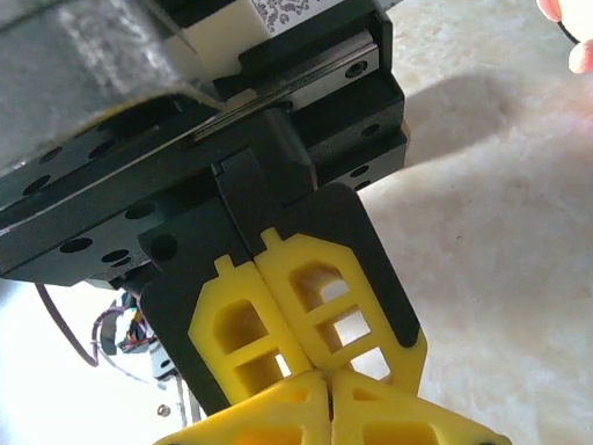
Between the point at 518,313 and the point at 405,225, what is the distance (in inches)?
4.88

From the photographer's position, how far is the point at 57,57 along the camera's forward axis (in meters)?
0.040

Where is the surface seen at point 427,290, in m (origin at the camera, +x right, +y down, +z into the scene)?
(0.104, 0.054, 0.354)

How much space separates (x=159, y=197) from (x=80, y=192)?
0.017 metres

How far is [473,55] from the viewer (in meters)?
0.487

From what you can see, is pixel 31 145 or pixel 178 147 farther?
pixel 178 147

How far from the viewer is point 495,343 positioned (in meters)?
0.307

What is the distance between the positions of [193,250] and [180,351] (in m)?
0.022

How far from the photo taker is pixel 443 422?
2.68 inches

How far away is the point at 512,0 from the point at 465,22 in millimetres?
57

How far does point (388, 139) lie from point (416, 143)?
33.1 cm

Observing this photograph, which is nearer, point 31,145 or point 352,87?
point 31,145

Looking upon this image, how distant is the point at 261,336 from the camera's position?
0.107 m

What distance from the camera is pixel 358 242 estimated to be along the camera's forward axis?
96 millimetres

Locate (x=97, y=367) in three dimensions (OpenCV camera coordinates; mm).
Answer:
(-206, 152, 485)

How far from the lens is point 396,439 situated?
7.1 centimetres

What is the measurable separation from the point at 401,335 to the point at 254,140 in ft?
0.172

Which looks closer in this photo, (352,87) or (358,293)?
(358,293)

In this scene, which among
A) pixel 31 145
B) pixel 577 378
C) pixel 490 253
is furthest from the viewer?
pixel 490 253

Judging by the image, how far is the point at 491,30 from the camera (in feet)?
1.628

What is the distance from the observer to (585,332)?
28.3 cm

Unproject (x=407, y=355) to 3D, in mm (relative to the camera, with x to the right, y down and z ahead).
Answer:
(24, 29, 98)

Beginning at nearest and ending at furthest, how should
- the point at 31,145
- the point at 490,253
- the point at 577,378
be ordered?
the point at 31,145 → the point at 577,378 → the point at 490,253
